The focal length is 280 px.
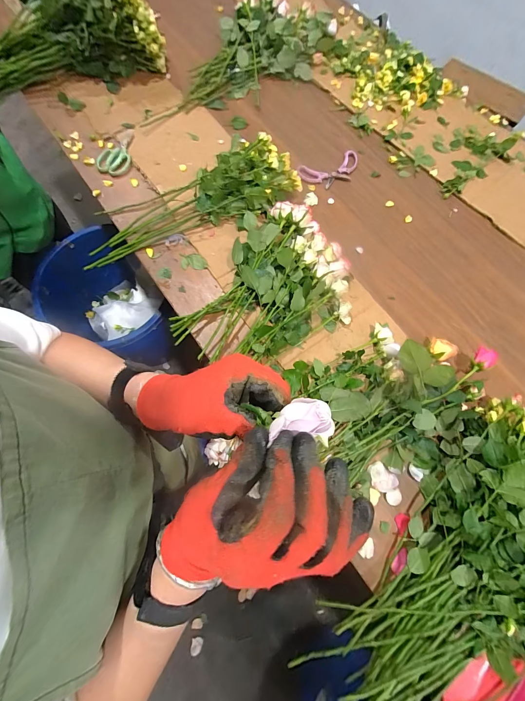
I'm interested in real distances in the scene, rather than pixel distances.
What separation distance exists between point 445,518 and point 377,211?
788 mm

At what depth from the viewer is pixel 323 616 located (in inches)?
45.51

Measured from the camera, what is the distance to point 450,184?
834 millimetres

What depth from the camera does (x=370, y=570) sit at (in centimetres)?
56.2

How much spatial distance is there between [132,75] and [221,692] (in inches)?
87.49

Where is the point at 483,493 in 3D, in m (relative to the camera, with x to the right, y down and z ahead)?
(0.416, 0.268, 0.536)

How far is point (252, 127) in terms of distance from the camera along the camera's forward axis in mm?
916

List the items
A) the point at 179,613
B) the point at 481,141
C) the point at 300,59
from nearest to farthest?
1. the point at 179,613
2. the point at 481,141
3. the point at 300,59

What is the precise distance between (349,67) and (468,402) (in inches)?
44.60

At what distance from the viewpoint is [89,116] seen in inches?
36.86

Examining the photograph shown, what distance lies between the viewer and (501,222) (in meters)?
0.81

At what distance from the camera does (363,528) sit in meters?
0.20

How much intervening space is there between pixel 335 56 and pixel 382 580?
59.70 inches

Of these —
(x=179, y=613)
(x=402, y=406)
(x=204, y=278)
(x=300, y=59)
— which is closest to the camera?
(x=179, y=613)

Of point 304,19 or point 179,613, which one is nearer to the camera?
point 179,613

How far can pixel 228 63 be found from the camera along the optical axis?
0.93m

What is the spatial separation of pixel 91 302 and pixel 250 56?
109.8cm

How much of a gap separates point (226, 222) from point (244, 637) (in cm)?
148.8

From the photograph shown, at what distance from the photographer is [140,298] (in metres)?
1.09

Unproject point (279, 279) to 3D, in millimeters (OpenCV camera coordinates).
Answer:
(42, -173, 691)

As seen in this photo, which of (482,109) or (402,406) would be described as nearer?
(402,406)

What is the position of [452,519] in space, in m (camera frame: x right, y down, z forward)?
(0.363, 0.324, 0.545)

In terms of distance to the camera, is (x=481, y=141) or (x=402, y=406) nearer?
(x=402, y=406)
